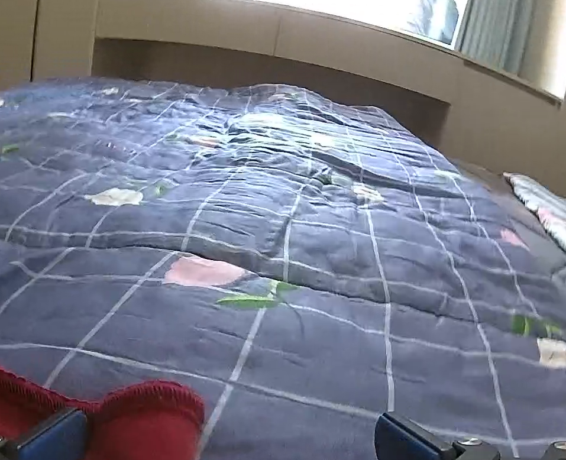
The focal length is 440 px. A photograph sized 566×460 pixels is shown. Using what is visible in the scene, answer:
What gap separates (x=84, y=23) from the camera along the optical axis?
147.1 cm

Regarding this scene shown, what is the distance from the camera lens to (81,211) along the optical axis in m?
0.320

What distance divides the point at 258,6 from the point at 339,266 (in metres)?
1.446

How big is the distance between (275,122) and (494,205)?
1.328 ft

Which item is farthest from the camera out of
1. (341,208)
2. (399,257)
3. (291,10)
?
(291,10)

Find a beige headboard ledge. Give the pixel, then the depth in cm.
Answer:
(286, 29), 149.5 cm

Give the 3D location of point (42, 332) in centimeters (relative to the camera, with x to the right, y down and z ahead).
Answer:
(-11.0, 4.4, 17.8)

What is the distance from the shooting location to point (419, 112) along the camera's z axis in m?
1.665

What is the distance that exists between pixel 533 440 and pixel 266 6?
159.2 centimetres

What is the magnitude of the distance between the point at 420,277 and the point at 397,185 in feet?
0.823

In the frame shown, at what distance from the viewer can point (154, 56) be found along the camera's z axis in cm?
175.3

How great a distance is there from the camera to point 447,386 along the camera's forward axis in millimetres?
202

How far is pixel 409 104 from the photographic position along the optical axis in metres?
1.662

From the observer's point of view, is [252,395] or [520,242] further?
[520,242]

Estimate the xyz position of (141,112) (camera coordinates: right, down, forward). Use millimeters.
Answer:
(-238, -212, 726)

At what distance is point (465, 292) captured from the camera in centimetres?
30.4

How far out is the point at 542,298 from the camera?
1.086 feet

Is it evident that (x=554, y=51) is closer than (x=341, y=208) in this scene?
No
